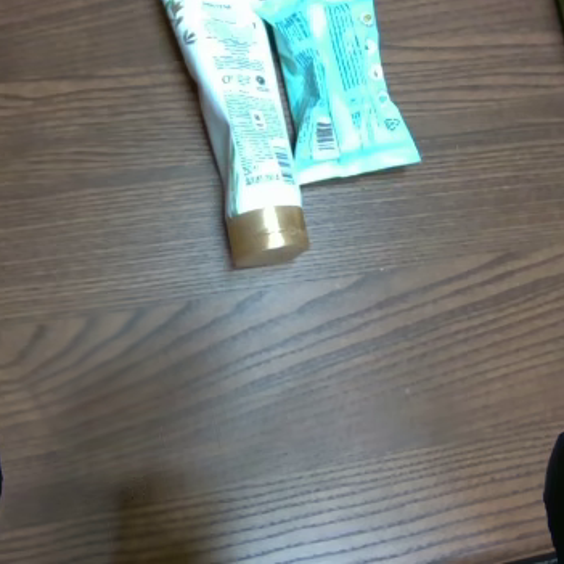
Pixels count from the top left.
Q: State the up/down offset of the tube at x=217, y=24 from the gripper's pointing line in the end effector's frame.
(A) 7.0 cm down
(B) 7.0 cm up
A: B
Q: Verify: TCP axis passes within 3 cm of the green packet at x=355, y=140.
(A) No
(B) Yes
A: A
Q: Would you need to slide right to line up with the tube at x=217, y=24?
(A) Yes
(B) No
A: B
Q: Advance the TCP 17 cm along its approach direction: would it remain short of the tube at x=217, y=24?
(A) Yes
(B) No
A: A
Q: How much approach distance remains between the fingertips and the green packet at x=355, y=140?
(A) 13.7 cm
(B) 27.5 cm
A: B
